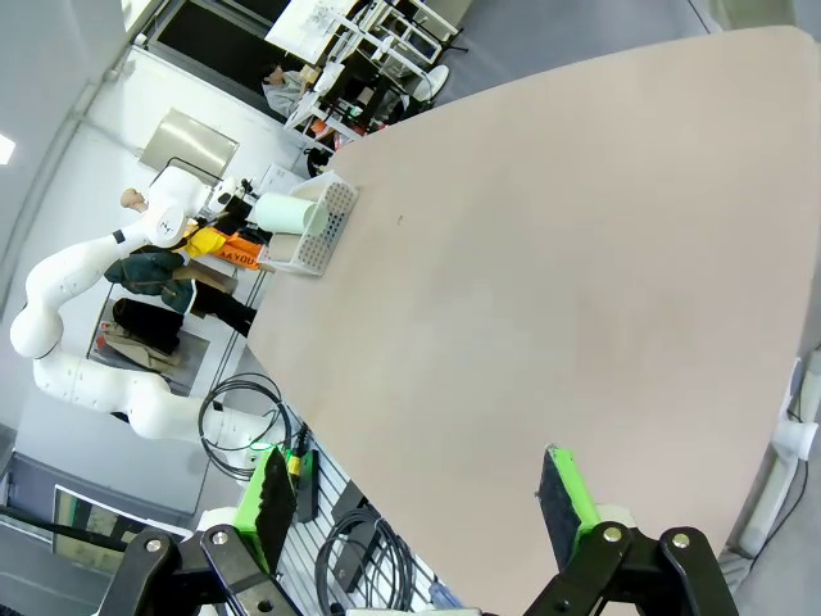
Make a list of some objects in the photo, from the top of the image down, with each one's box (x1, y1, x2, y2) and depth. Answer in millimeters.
white desk: [249, 28, 821, 615]; 373 mm
white plastic basket: [258, 171, 358, 276]; 840 mm
light green cup: [254, 193, 328, 235]; 911 mm

